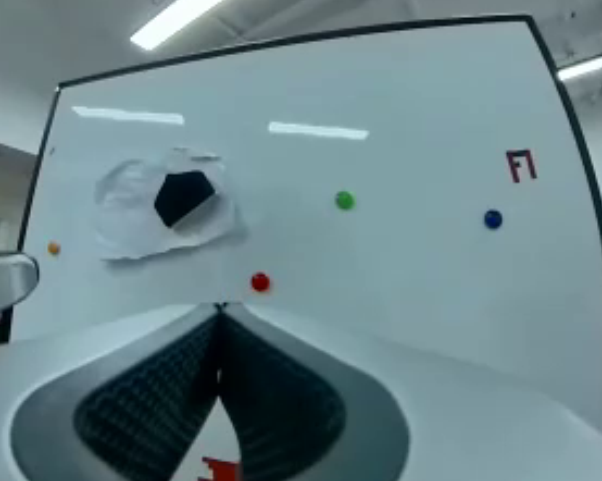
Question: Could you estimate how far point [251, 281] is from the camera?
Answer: 0.559 m.

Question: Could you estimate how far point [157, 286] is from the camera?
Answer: 0.574 m.

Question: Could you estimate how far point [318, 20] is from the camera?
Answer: 2.555 m.

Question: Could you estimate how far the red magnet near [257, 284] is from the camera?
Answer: 0.555 m.

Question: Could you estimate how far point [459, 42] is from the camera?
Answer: 0.574 m.

